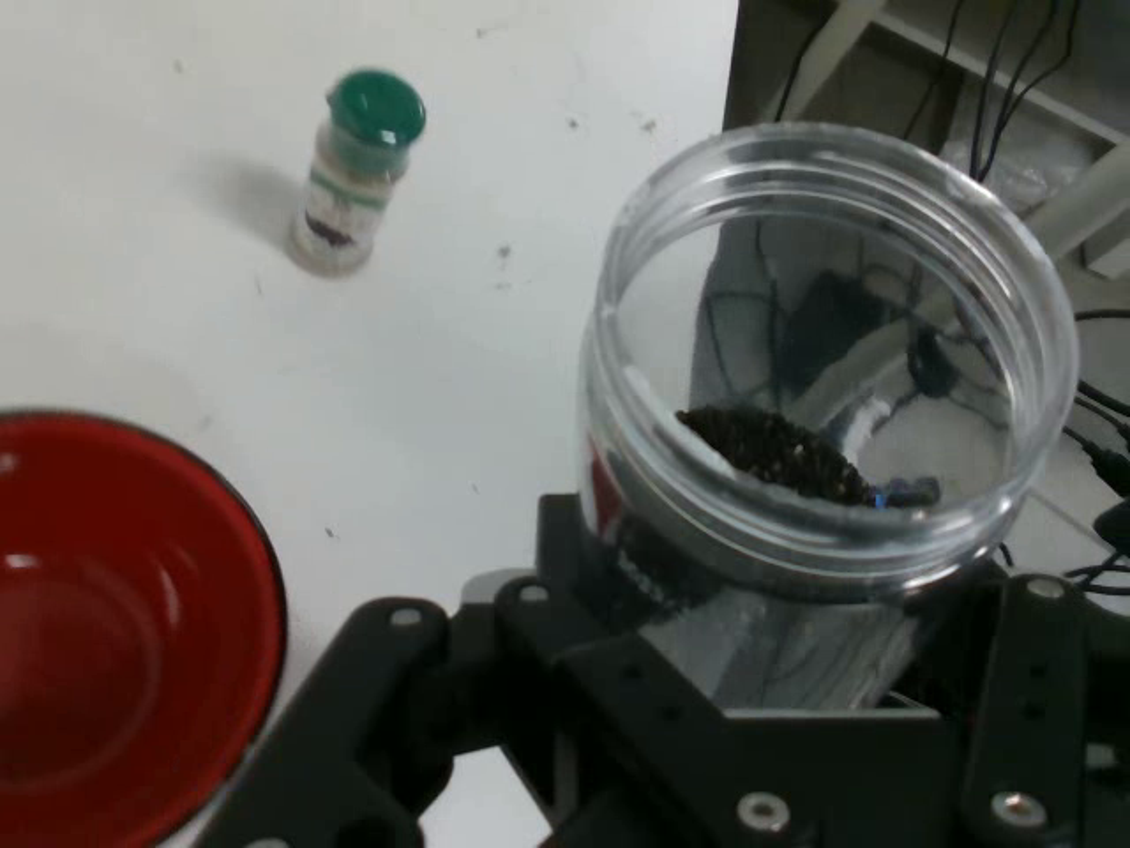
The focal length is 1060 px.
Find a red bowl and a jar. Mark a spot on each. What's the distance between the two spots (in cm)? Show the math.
Red bowl: pixel (143, 608), depth ≈ 39.0 cm
Jar: pixel (371, 131), depth ≈ 40.5 cm
Gap in the image plane ≈ 19.5 cm
Depth gap = 40.5 − 39.0 = 1.5 cm
Distance = √(gap in the image plane² + depth gap²) = √(19.5² + 1.5²) = 19.6 cm
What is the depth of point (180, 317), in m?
0.46
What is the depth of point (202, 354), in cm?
45.2
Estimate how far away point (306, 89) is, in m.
0.53
